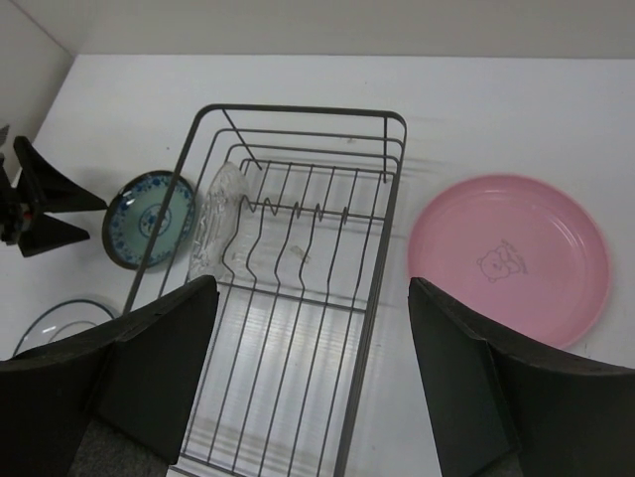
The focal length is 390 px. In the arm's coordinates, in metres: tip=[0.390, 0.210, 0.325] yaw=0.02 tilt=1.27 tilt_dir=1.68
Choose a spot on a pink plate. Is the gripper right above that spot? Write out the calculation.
Pink plate: pixel (503, 242)
Where the gripper would land: (395, 356)
Error right in the picture: about 0.125 m
Error up in the picture: about 0.118 m
Picture right, in the arm's axes = (cos(yaw), sin(yaw)) = (cos(0.02), sin(0.02)) = (1.000, 0.020)
Picture up, in the arm's axes = (-sin(yaw), cos(yaw)) = (-0.020, 1.000)
Move = error right * picture right + error up * picture up = 0.125 * (1.000, 0.020) + 0.118 * (-0.020, 1.000) = (0.123, 0.120) m
New position = tip + move = (0.390, 0.210) + (0.123, 0.120) = (0.513, 0.330) m
Length of the move = sqrt(0.123^2 + 0.120^2) = 0.172 m
Lined up (within 0.02 m)? 0.172 >= 0.02, so no
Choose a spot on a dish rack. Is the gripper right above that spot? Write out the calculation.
Dish rack: pixel (274, 409)
Where the gripper would land: (395, 356)
Error right in the picture: about -0.136 m
Error up in the picture: about -0.054 m
Picture right, in the arm's axes = (cos(yaw), sin(yaw)) = (cos(0.02), sin(0.02)) = (1.000, 0.020)
Picture up, in the arm's axes = (-sin(yaw), cos(yaw)) = (-0.020, 1.000)
Move = error right * picture right + error up * picture up = -0.136 * (1.000, 0.020) + (-0.054) * (-0.020, 1.000) = (-0.135, -0.057) m
New position = tip + move = (0.390, 0.210) + (-0.135, -0.057) = (0.255, 0.153) m
Length of the move = sqrt((-0.135)^2 + (-0.057)^2) = 0.147 m
Lined up (within 0.02 m)? 0.147 >= 0.02, so no
